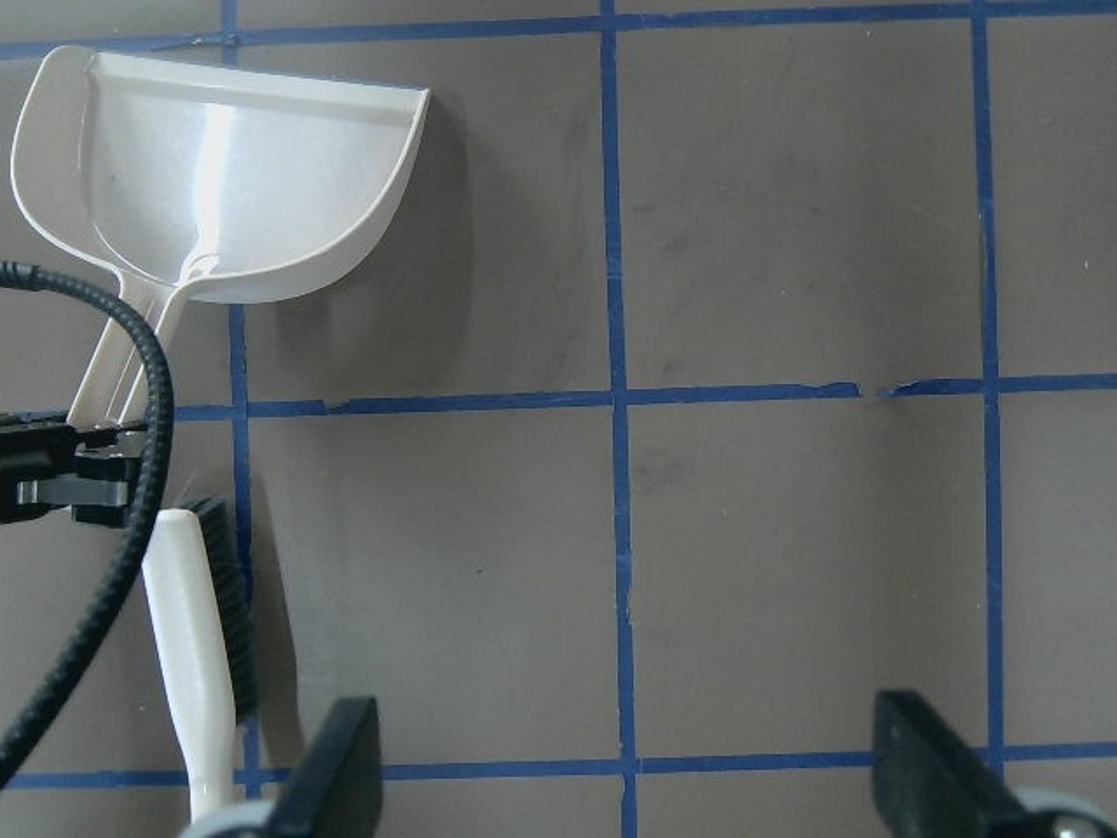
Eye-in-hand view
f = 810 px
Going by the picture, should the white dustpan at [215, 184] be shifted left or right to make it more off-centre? left
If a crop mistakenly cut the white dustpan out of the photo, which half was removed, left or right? left
